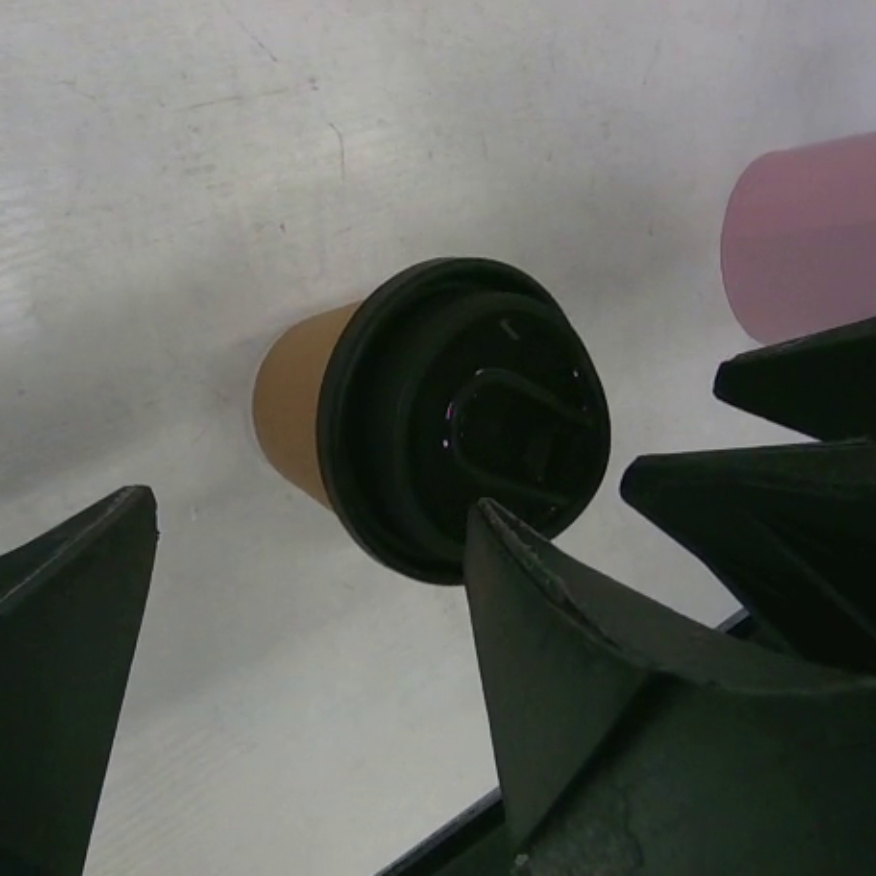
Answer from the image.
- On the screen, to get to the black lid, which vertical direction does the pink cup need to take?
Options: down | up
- down
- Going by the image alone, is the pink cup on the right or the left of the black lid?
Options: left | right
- right
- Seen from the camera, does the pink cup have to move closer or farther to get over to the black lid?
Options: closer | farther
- closer
